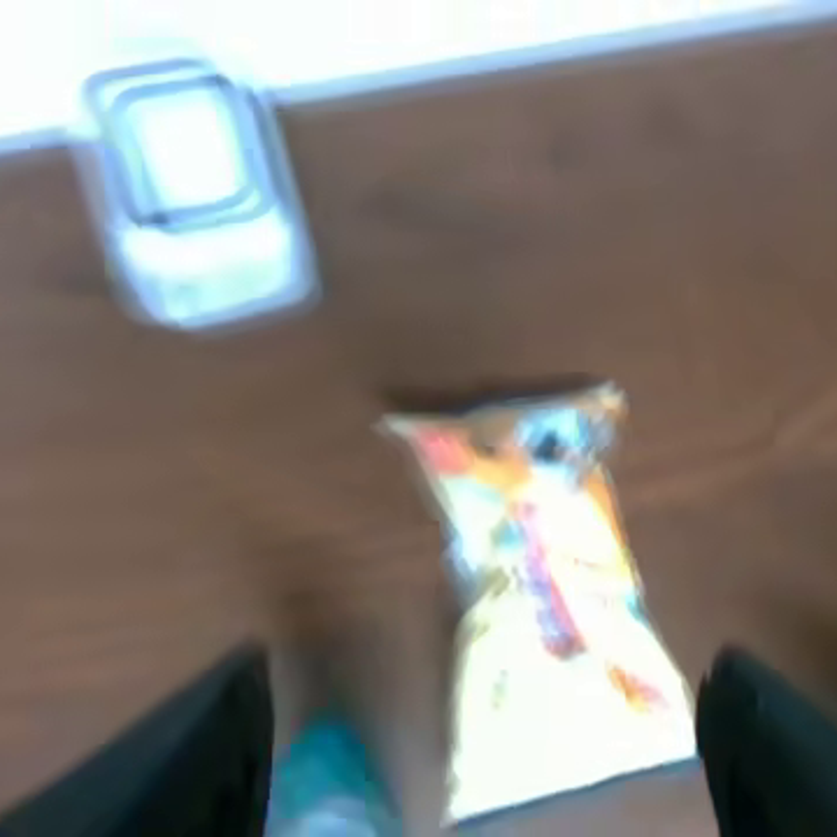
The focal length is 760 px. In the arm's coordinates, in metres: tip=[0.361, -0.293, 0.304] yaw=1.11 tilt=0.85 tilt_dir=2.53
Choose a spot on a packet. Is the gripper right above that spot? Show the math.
Packet: pixel (535, 594)
Going straight down, the gripper lands at: (377, 715)
Offset right in the image ≈ 0.074 m
Offset up in the image ≈ 0.057 m
Image right, in the arm's axes = (cos(yaw), sin(yaw)) = (cos(1.11), sin(1.11)) = (0.445, 0.896)
Image up, in the arm's axes = (-sin(yaw), cos(yaw)) = (-0.896, 0.445)
Move = offset right · image right + offset up · image up = 0.074 · (0.445, 0.896) + 0.057 · (-0.896, 0.445) = (-0.018, 0.092) m
Goal = tip + move = (0.361, -0.293) + (-0.018, 0.092) = (0.343, -0.201) m
Length of the move = √((-0.018)² + 0.092²) = 0.094 m
Lined up (within 0.02 m)? 0.094 ≥ 0.02, so no
